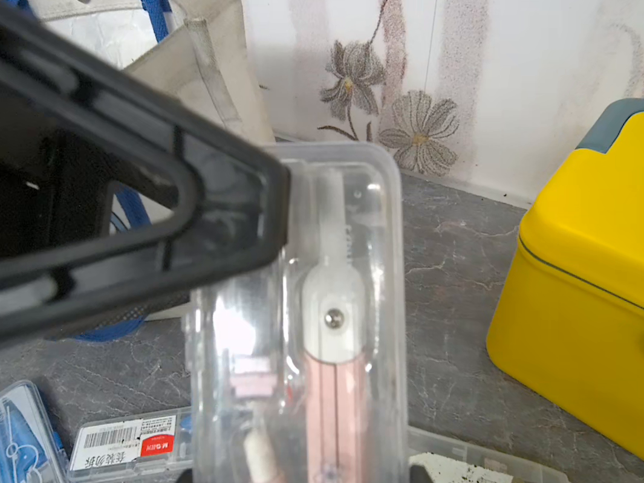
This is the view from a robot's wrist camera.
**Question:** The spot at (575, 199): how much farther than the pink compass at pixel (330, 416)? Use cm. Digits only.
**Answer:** 16.2

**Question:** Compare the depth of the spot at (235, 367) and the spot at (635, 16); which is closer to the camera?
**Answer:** spot at (235, 367)

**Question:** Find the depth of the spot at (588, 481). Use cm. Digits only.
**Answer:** 27.8

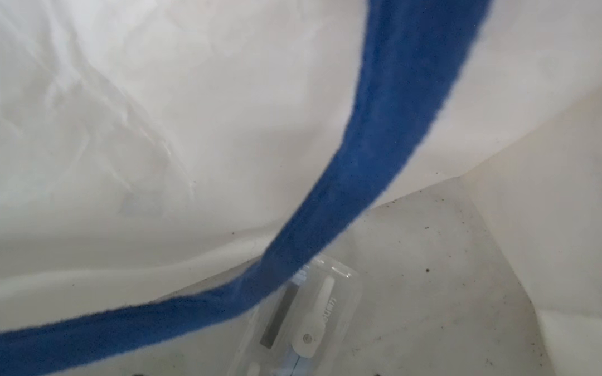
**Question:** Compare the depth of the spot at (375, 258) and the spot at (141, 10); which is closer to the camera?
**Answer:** spot at (141, 10)

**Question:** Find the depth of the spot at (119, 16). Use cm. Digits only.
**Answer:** 6.3

